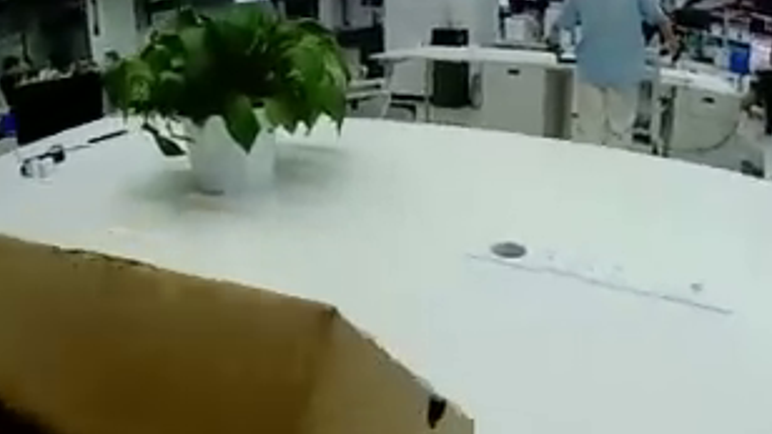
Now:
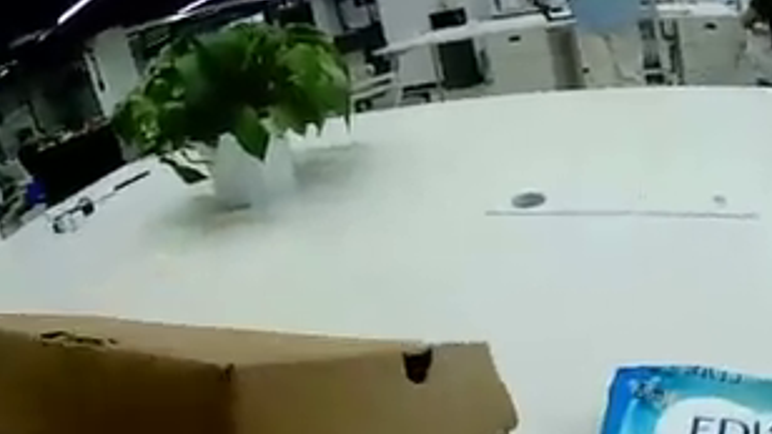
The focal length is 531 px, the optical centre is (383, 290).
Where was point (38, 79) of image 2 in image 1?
[37, 9]
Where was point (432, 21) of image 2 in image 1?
[434, 36]
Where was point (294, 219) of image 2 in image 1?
[269, 217]
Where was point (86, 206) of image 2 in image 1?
[57, 154]
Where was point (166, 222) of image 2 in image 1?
[137, 192]
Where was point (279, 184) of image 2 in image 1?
[259, 178]
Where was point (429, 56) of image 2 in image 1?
[423, 70]
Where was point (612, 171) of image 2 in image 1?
[596, 236]
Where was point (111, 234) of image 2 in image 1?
[80, 191]
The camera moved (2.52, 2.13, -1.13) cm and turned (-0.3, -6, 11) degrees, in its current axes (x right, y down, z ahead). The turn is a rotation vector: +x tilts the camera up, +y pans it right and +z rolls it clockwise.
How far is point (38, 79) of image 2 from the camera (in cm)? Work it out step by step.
Same point in image 1: (37, 9)
Lens distortion: too large to triangulate
Depth by eye ≈ 487.3 cm
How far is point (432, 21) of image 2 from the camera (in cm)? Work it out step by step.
Same point in image 1: (434, 36)
Lens distortion: too large to triangulate
Depth by eye ≈ 498.4 cm
